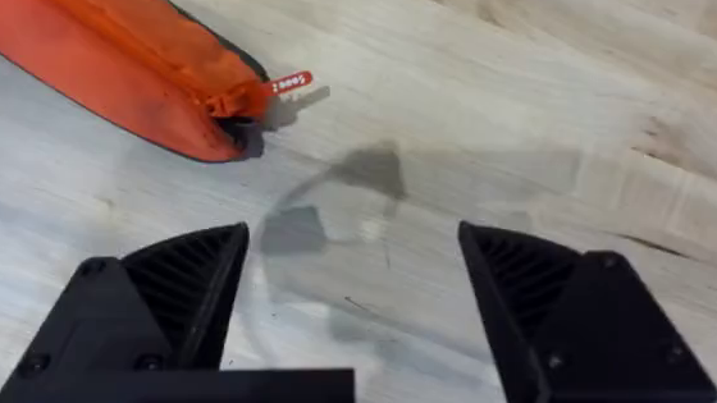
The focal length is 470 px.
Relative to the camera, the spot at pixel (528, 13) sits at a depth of 32.6 centimetres.
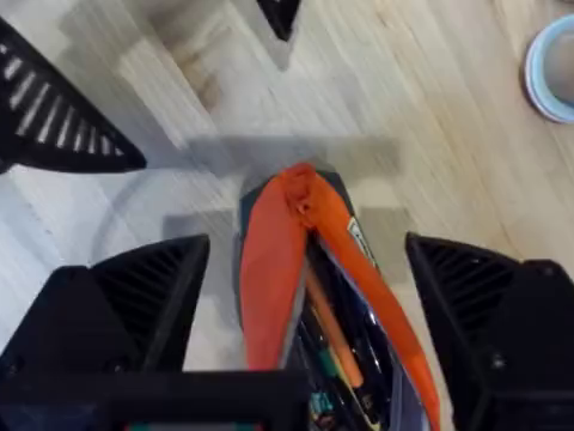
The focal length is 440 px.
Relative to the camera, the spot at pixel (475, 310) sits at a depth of 13.4 centimetres.
